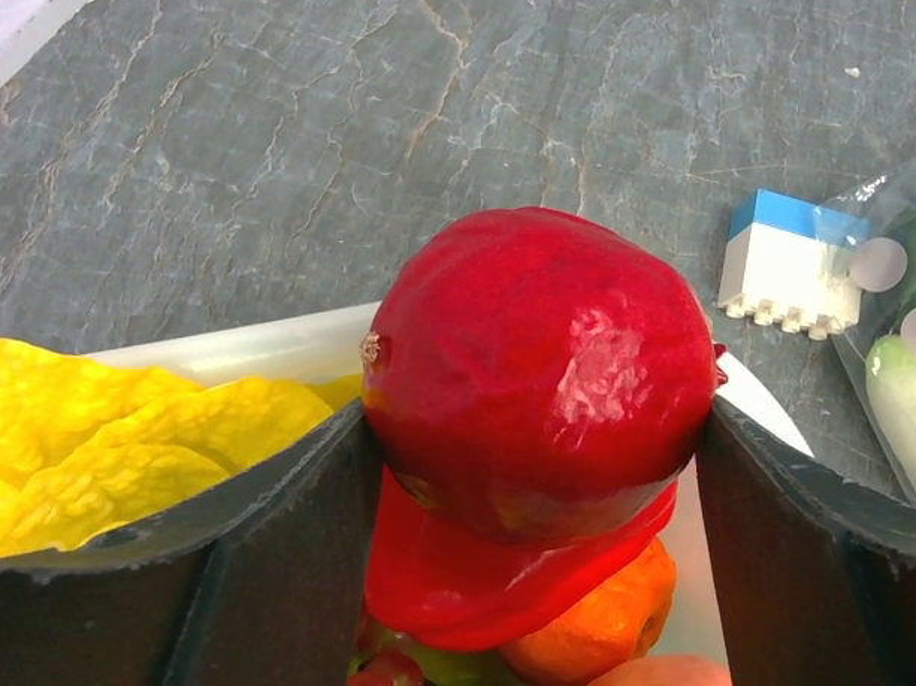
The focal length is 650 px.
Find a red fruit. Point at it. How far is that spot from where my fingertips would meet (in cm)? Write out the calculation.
Where the fingertips would meet: at (539, 410), depth ~ 14.9 cm
Red fruit: at (540, 372), depth ~ 10.8 cm
Ahead = object depth - fingertip depth = 10.8 - 14.9 = -4.1 cm
Right of the fingertips ~ 0.1 cm
Down from the fingertips ~ -1.1 cm
Distance = sqrt(ahead**2 + right**2 + down**2) = sqrt((-4.1)**2 + 0.1**2 + (-1.1)**2) = 4.2 cm
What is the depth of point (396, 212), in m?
0.331
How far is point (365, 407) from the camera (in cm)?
12.7
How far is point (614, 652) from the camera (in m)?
0.210
